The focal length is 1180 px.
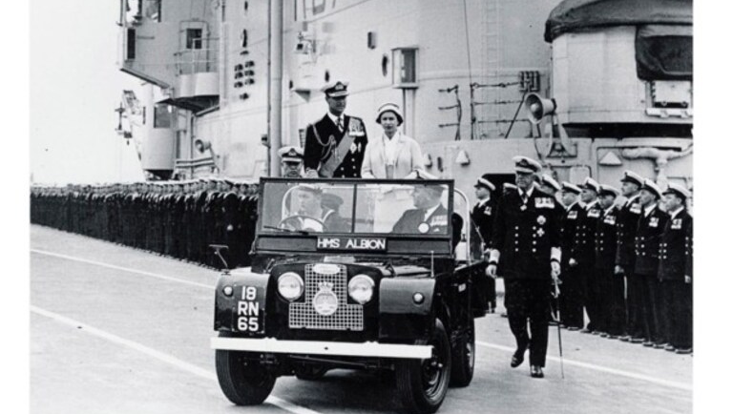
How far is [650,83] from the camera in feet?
43.0

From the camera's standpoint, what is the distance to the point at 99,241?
2345cm

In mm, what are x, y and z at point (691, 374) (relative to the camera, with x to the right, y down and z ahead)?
(2373, 1223, 8603)

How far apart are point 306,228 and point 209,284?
26.3 feet

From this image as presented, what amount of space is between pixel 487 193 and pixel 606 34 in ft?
8.80

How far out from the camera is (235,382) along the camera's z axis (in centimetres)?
702

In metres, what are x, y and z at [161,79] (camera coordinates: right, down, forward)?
(-4.92, -3.06, 28.29)

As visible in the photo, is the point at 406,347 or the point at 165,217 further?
the point at 165,217

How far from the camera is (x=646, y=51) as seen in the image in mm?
13241

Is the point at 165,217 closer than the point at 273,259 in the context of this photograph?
No

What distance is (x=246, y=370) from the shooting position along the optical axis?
7.21 metres

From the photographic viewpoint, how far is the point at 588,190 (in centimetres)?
1160

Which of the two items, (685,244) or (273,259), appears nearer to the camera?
(273,259)

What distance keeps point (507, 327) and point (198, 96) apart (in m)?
17.7

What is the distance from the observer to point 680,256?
9.73 m

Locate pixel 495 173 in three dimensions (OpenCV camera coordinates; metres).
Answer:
(1.52, -0.40, 13.82)

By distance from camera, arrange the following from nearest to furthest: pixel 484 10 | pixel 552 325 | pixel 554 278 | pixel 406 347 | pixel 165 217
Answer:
pixel 406 347 < pixel 554 278 < pixel 552 325 < pixel 484 10 < pixel 165 217

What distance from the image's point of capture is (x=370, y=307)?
6813mm

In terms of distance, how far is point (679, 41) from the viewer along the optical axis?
13.3 metres

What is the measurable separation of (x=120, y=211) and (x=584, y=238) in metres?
13.6

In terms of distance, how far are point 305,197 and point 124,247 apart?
15.2m

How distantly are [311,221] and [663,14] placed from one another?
7.30 m

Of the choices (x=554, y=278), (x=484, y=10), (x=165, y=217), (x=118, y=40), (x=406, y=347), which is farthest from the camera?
(x=118, y=40)
